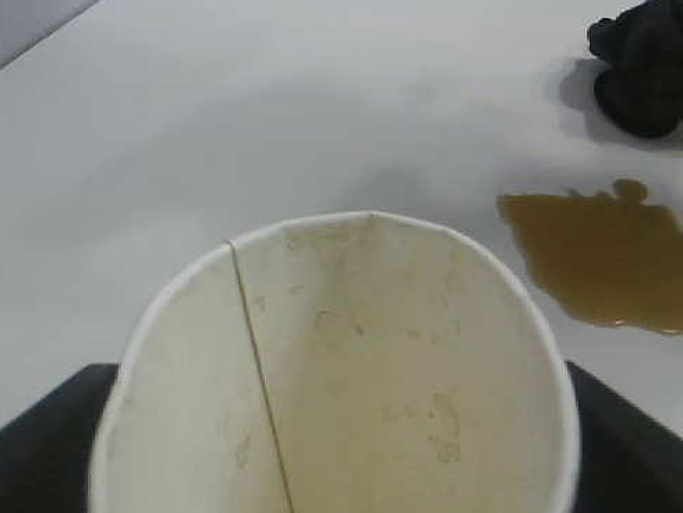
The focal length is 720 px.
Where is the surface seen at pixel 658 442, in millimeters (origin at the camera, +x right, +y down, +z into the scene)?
(40, 24, 93)

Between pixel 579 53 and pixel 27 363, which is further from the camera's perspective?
pixel 579 53

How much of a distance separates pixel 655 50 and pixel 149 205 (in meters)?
0.234

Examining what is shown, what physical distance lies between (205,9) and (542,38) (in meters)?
0.190

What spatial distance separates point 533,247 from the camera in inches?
12.06

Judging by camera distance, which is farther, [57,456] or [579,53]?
[579,53]

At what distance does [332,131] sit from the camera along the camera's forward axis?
35.1cm

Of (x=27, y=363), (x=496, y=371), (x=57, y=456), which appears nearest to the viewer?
(x=57, y=456)

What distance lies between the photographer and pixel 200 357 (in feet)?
0.427

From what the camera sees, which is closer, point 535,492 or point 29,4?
point 535,492

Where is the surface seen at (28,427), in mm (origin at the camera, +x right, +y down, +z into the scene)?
(-41, 22, 95)

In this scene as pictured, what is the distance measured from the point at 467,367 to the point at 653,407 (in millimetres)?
159

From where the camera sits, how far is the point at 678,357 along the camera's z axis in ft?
0.908

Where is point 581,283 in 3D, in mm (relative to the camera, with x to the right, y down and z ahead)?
(98, 11, 297)

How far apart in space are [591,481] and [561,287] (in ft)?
0.666

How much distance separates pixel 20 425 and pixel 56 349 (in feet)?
0.631

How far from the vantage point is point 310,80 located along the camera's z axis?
37.3cm

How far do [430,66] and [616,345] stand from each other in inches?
6.99

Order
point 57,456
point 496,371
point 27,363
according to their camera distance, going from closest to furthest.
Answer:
point 57,456, point 496,371, point 27,363

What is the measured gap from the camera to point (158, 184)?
0.333 metres

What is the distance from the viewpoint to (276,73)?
377 millimetres

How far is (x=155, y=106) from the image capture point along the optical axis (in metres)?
0.365

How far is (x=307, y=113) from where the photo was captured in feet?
1.177
